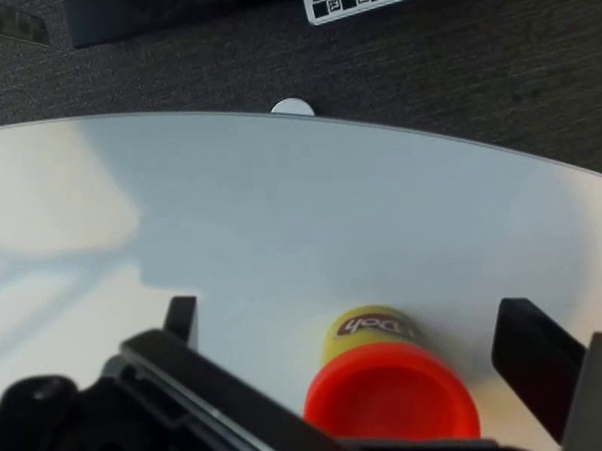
Let me know the depth of the spot at x=467, y=367.
Answer:
around 22.7 cm
How far does the camera sit from the spot at x=448, y=79?
Answer:
around 99.2 cm
Which is farther away in this picture, the spot at x=333, y=142 or the spot at x=248, y=27?
Answer:
the spot at x=248, y=27
How far back from the lens is the spot at x=294, y=439?
Answer:
around 8.4 cm
Tell me the distance between the camera and the spot at x=562, y=149.
Answer:
around 101.6 cm
I need the actual distance from the spot at x=68, y=111 to the spot at x=248, y=27, not the on-screen one.
Answer:
around 36.6 cm
